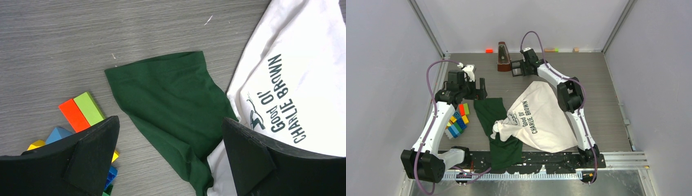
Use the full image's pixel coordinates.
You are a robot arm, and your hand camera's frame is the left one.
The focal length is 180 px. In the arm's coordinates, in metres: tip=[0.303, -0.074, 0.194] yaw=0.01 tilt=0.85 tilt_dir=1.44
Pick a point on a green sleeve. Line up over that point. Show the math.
Green sleeve: at (171, 98)
Where the gripper would land: (155, 106)
Offset right in the picture ≈ 0.029 m
Offset up in the picture ≈ 0.015 m
Picture right, in the arm's axes = (cos(yaw), sin(yaw)) = (cos(0.01), sin(0.01)) = (1.000, 0.010)
Picture up, in the arm's axes = (-sin(yaw), cos(yaw)) = (-0.010, 1.000)
Move = offset right * picture right + offset up * picture up = 0.029 * (1.000, 0.010) + 0.015 * (-0.010, 1.000) = (0.029, 0.015) m
Goal = tip + move = (0.303, -0.074) + (0.029, 0.015) = (0.332, -0.059) m
Length of the move = sqrt(0.029^2 + 0.015^2) = 0.033 m
Already lined up (within 0.02 m)? 0.033 >= 0.02, so no
